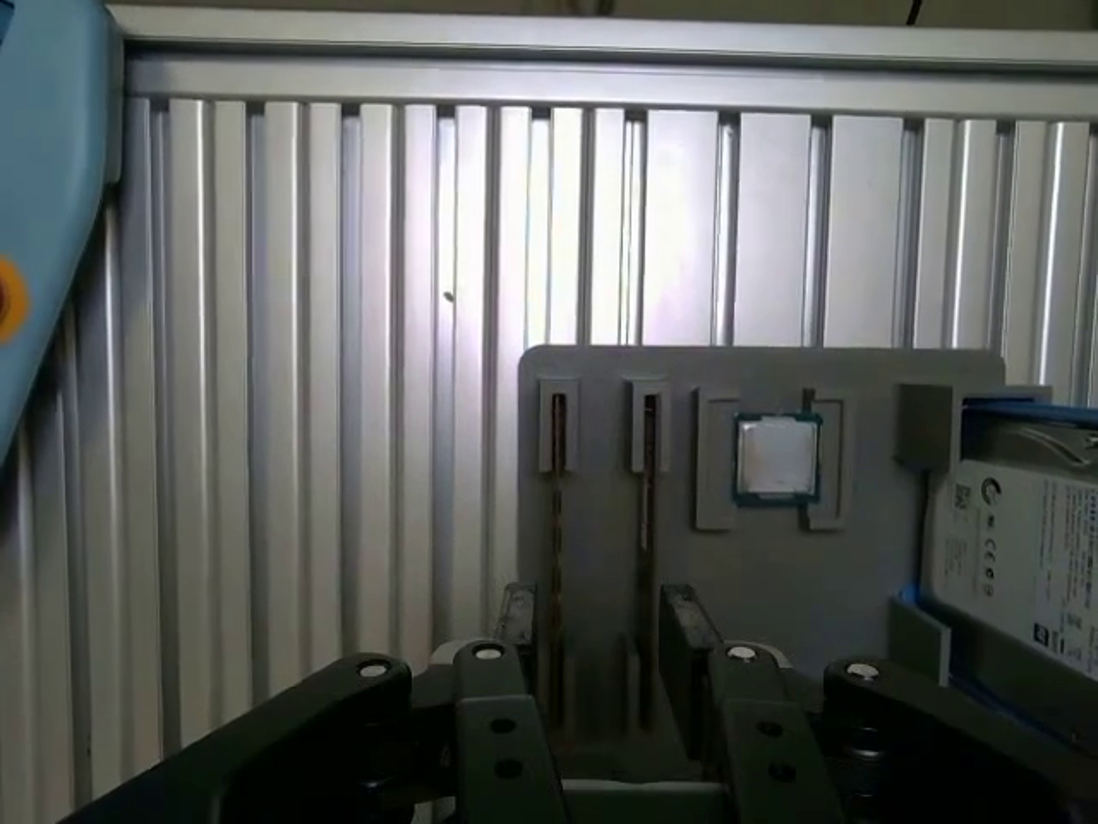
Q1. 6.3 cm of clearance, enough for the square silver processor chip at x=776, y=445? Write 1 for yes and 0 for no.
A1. 1

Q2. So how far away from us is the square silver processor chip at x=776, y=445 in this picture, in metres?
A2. 0.273 m.

